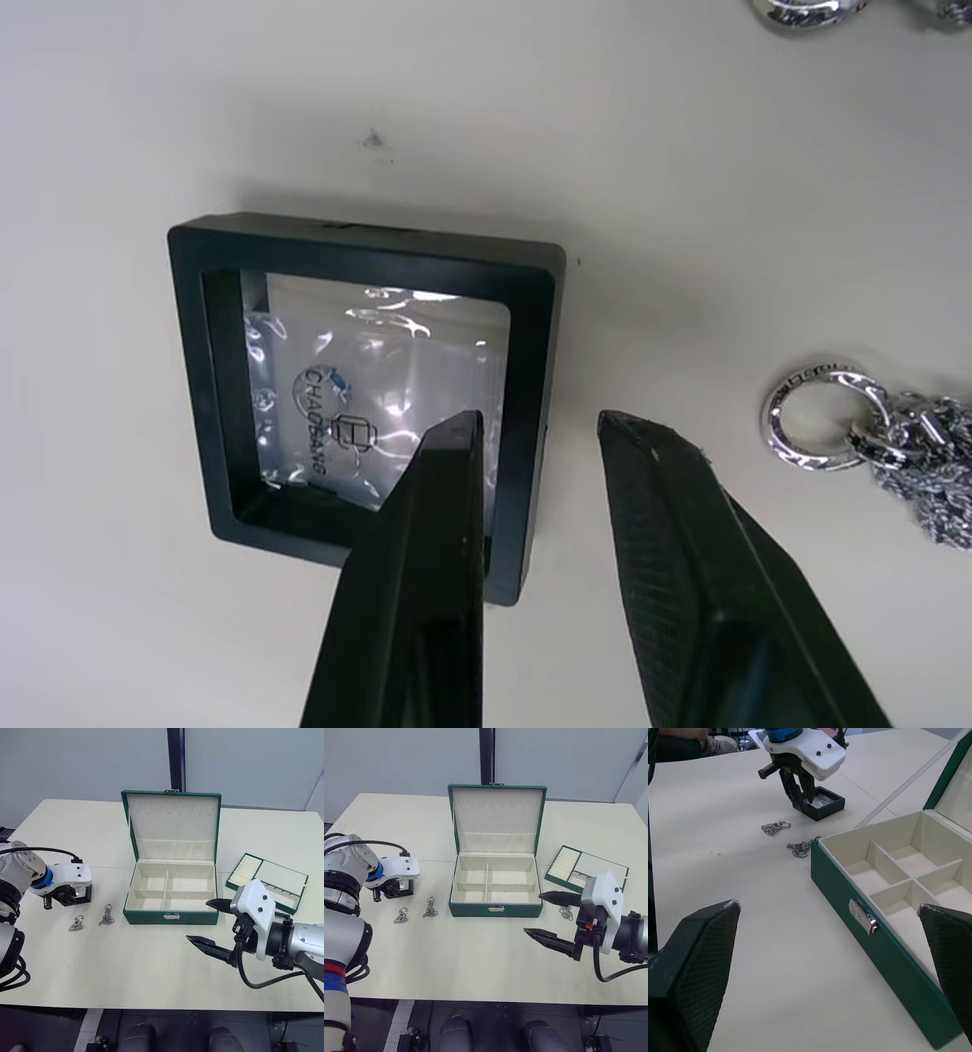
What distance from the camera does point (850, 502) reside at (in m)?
0.124

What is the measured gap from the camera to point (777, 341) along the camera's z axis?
0.379ft

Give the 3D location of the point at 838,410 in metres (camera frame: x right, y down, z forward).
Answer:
(0.070, 0.009, 0.117)

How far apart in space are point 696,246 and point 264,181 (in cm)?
9.1

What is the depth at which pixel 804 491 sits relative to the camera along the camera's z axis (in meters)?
0.126

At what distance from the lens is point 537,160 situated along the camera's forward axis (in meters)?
0.112

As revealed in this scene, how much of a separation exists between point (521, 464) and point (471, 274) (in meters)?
0.038

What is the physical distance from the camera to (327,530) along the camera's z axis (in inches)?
5.28

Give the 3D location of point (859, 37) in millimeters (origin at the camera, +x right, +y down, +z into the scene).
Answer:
(59, -51, 93)

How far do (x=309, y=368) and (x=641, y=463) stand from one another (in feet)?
0.245

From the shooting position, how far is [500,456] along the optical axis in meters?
0.116

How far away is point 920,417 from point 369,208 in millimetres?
117

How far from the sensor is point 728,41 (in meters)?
0.097

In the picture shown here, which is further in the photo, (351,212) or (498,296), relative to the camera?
(351,212)

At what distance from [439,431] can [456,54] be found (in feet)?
0.229

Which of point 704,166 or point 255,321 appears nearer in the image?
point 704,166

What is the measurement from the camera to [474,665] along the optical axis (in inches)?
2.43

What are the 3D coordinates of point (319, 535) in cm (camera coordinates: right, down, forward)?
(-3.8, 3.9, 13.5)

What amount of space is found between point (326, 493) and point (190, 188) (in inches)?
3.01

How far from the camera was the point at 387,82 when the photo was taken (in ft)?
0.373
